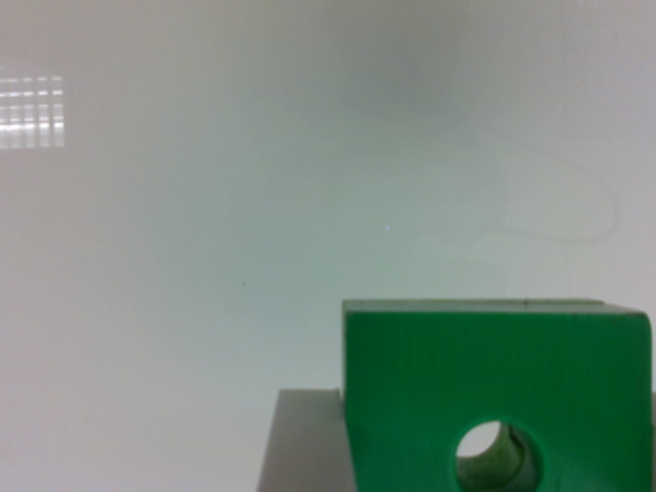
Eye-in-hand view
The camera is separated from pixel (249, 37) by 25.4 centimeters.
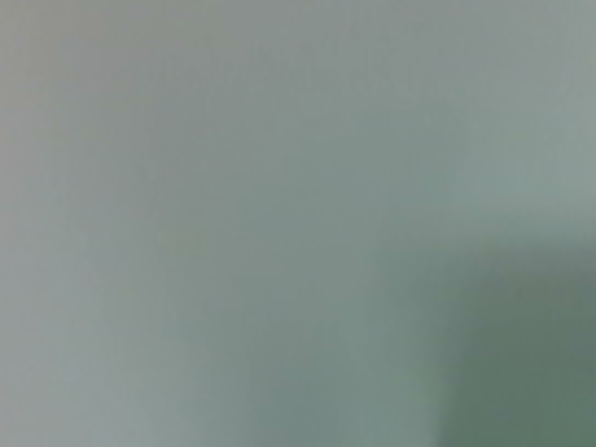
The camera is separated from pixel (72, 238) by 19.8 centimeters.
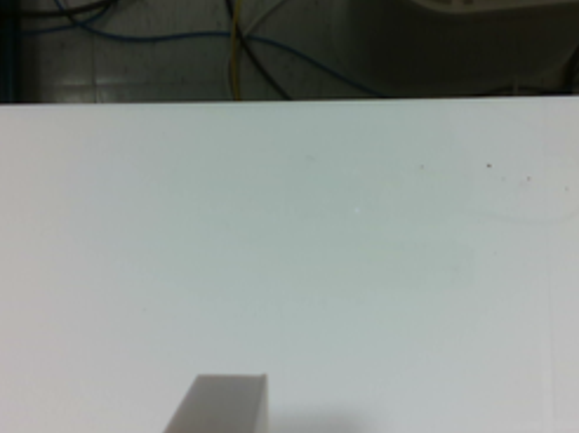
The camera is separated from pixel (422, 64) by 100.9 centimeters.
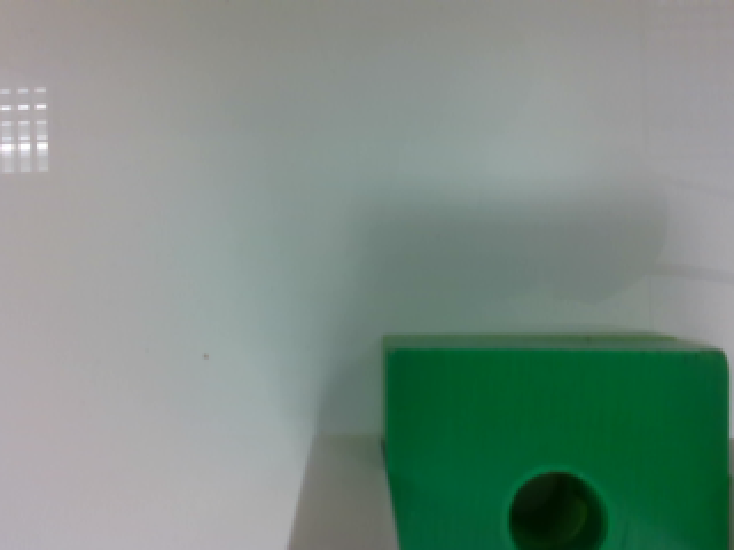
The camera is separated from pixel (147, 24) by 13.1 centimeters.
